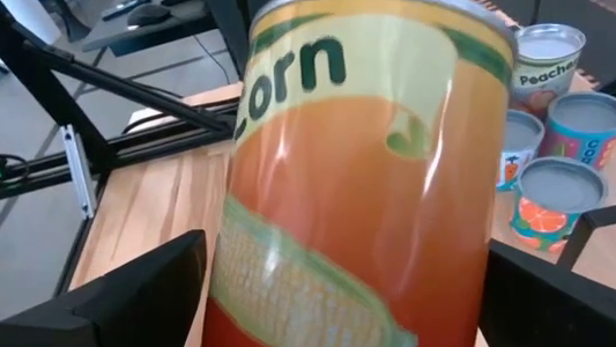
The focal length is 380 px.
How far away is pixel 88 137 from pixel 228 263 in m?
0.64

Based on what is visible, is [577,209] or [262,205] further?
[577,209]

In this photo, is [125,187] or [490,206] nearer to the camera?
[490,206]

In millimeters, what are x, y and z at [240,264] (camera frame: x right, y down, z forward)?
(-14, 19, 77)

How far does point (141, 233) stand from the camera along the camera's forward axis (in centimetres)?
53.6

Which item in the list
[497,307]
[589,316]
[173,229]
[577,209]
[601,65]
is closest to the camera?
[589,316]

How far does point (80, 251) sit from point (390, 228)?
0.59 meters

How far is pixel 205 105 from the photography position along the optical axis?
28.67 inches

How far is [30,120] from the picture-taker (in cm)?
240.4

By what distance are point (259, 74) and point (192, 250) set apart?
4.5 centimetres

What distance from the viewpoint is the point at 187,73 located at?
8.730ft

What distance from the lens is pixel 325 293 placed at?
70 millimetres

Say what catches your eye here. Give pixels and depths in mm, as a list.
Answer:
- corn can (368, 193): 71 mm

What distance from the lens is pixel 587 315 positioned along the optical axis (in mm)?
64

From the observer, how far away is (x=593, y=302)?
0.214 ft

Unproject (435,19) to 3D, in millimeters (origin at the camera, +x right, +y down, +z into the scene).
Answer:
(24, -29, 72)

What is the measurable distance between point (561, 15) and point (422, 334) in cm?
269.2

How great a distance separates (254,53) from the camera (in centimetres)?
8.7
